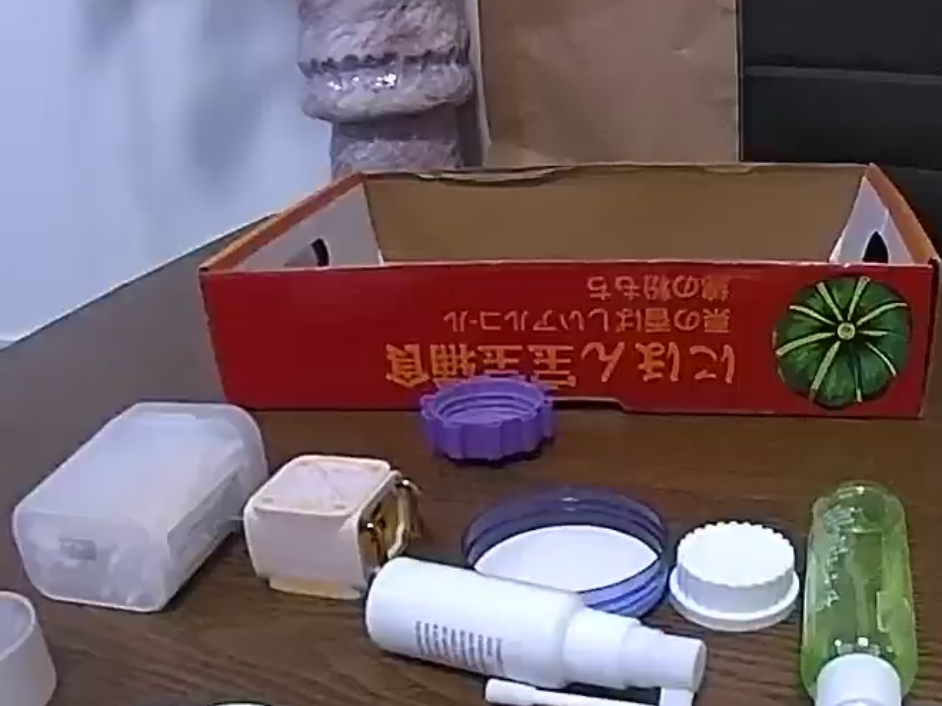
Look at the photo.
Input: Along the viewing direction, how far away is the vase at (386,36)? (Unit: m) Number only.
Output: 0.722
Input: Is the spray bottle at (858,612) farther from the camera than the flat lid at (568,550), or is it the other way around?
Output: flat lid
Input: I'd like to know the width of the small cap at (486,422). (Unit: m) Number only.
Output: 0.054
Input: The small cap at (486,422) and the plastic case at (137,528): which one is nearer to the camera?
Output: plastic case
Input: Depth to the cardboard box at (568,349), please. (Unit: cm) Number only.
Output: 45.8
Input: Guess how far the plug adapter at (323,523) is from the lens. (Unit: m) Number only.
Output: 0.337
